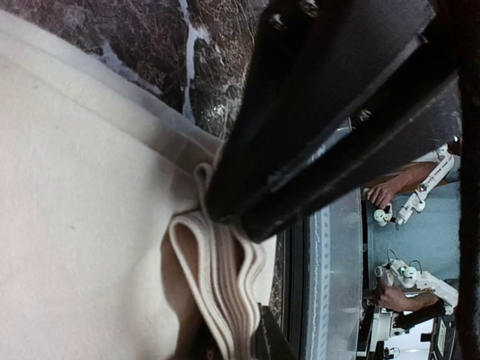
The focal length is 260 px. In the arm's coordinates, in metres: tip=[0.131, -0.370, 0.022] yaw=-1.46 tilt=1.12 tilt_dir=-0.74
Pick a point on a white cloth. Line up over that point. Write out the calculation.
White cloth: pixel (99, 159)
Going straight down, the gripper lands at: (233, 316)
Offset right in the image ≈ -0.056 m
Offset up in the image ≈ 0.052 m
Image right, in the arm's axes = (cos(yaw), sin(yaw)) = (cos(-1.46), sin(-1.46)) = (0.111, -0.994)
Image up, in the arm's axes = (-sin(yaw), cos(yaw)) = (0.994, 0.111)
Move = offset right × image right + offset up × image up = -0.056 × (0.111, -0.994) + 0.052 × (0.994, 0.111) = (0.045, 0.061) m
Target = tip + move = (0.131, -0.370) + (0.045, 0.061) = (0.176, -0.309) m
Distance to move = √(0.045² + 0.061²) = 0.076 m
Lined up before the move (within 0.02 m)? 0.076 ≥ 0.02, so no
